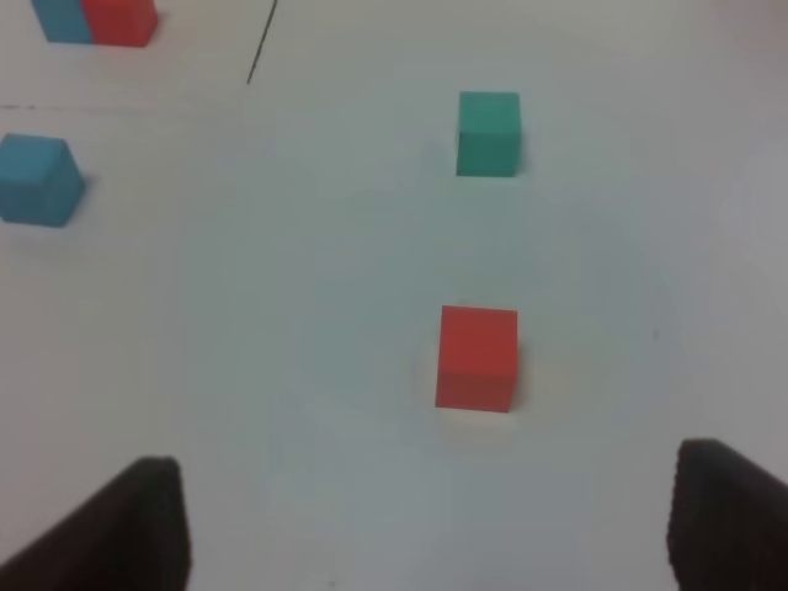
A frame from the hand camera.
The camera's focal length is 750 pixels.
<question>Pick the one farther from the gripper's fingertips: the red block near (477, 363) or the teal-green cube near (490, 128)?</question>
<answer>The teal-green cube</answer>
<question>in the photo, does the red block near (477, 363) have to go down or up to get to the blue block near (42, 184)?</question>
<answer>Up</answer>
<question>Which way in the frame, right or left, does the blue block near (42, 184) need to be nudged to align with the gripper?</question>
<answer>Right</answer>
